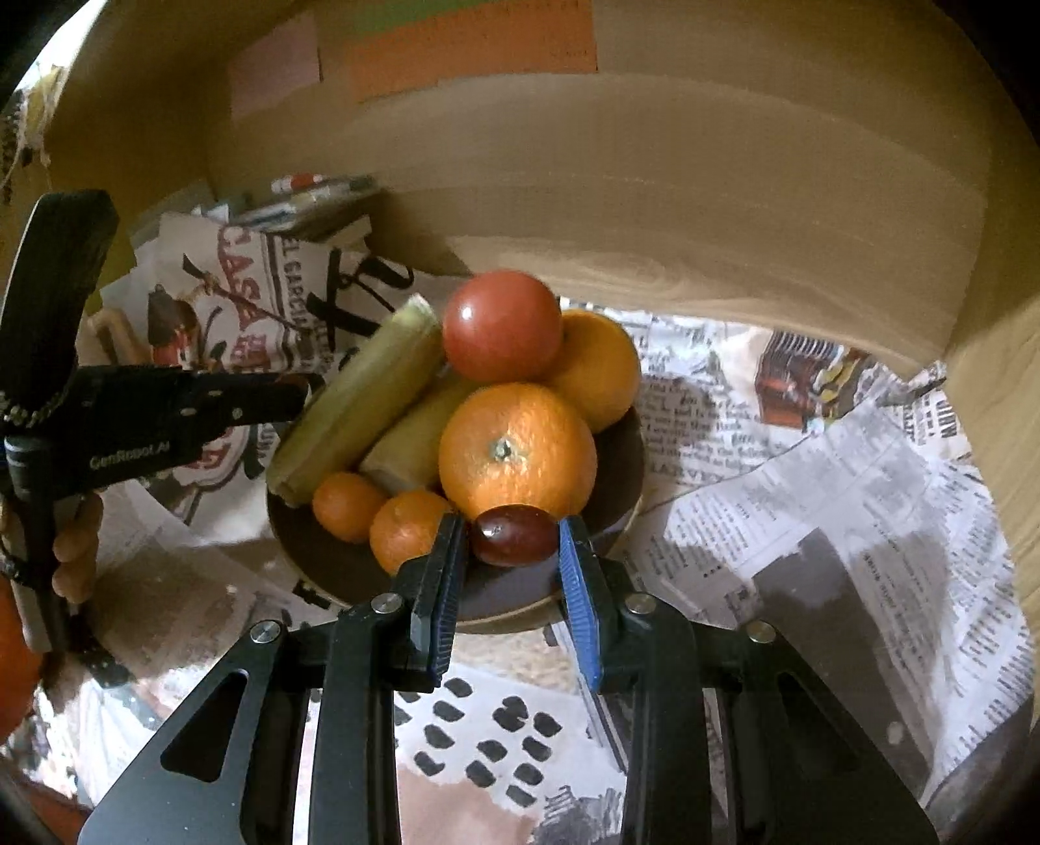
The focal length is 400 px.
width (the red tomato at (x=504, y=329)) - 4.7 centimeters
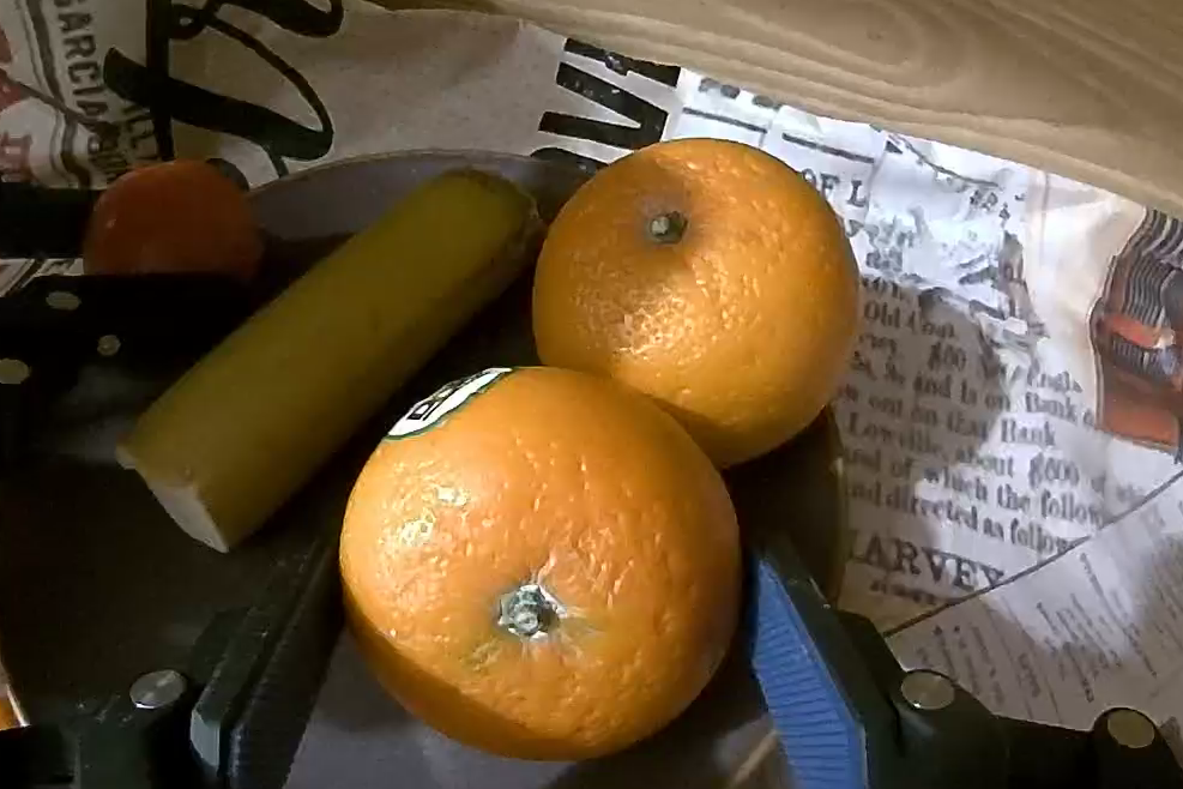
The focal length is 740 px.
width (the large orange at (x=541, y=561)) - 5.8 centimeters
